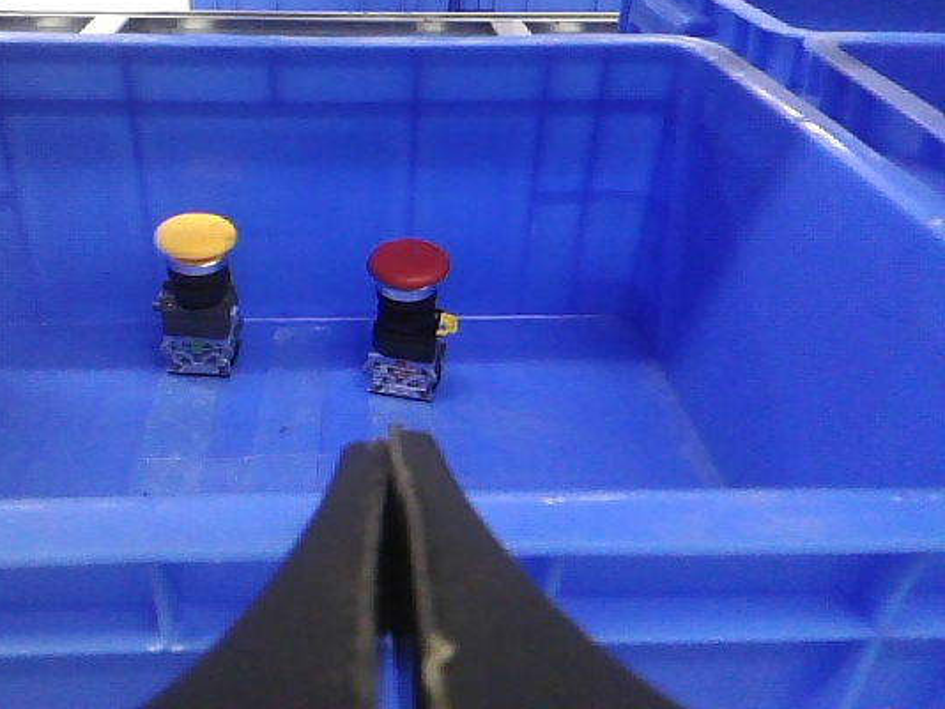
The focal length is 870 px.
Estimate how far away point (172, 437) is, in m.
0.409
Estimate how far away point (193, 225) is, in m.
0.422
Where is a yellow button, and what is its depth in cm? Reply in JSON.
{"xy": [199, 239], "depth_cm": 41.4}
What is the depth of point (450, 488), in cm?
9.7
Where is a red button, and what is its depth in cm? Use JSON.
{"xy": [407, 262], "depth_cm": 40.6}
